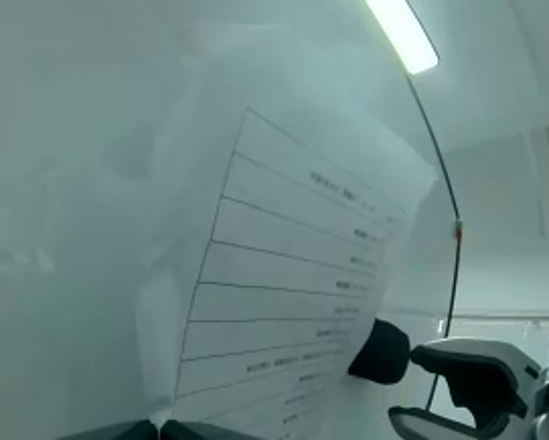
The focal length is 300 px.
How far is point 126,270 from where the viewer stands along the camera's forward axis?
13.6 centimetres

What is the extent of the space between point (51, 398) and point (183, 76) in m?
0.20

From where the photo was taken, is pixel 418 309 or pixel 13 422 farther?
pixel 418 309

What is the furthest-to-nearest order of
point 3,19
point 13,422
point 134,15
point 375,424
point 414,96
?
point 414,96 > point 375,424 > point 134,15 > point 3,19 > point 13,422

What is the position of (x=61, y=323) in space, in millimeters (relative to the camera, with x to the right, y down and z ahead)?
(-92, 45, 107)

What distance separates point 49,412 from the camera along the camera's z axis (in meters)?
0.09

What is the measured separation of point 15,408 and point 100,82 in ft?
0.56

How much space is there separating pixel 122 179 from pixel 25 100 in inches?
2.47

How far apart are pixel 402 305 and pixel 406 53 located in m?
0.54

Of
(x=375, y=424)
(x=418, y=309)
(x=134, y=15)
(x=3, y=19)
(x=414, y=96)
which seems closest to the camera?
(x=3, y=19)

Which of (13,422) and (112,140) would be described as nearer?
(13,422)

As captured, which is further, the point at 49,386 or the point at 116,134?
the point at 116,134

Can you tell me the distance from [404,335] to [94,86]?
1.090 ft

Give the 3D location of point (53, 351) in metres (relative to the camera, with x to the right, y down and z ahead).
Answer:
(-0.094, 0.058, 0.102)

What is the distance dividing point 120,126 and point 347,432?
1.093ft

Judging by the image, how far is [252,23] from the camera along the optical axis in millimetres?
252

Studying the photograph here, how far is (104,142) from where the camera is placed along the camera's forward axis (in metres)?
0.14

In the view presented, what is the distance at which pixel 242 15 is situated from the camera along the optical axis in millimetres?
245

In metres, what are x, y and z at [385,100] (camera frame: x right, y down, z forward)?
(0.172, -0.178, 0.484)

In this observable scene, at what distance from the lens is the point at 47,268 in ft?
0.35

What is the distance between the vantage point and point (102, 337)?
12.1 cm

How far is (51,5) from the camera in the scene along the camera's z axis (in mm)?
127

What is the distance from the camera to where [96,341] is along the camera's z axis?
0.387 ft
